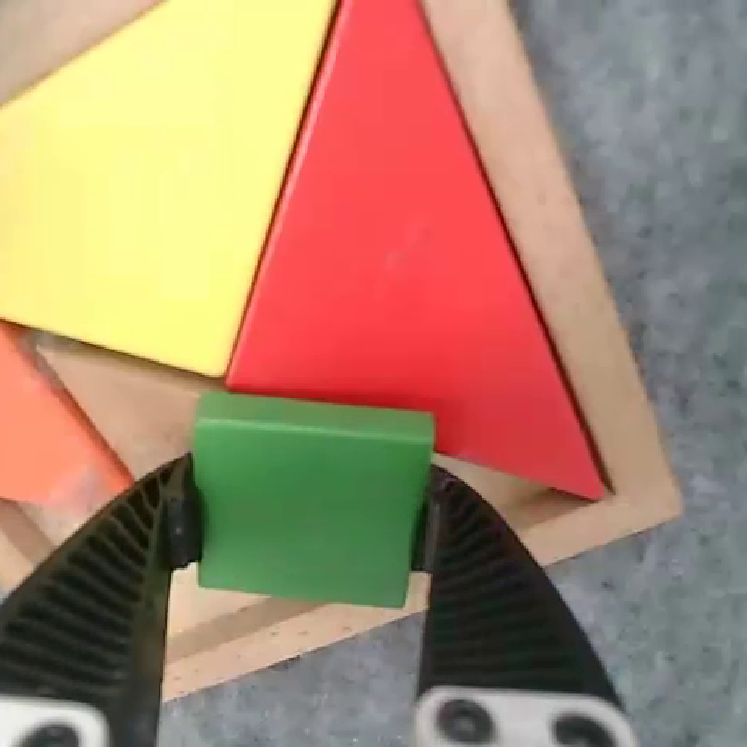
Width of the green square please. Answer in a sentence. I'd estimate 3.5 cm.
The green square at (316, 467) from the yellow triangle at (111, 203), distance? Answer in a sentence. It comes to 5.0 cm.
How far from the camera would you say the red triangle at (408, 266) is? Tell me briefly. Looks like 10.7 cm.
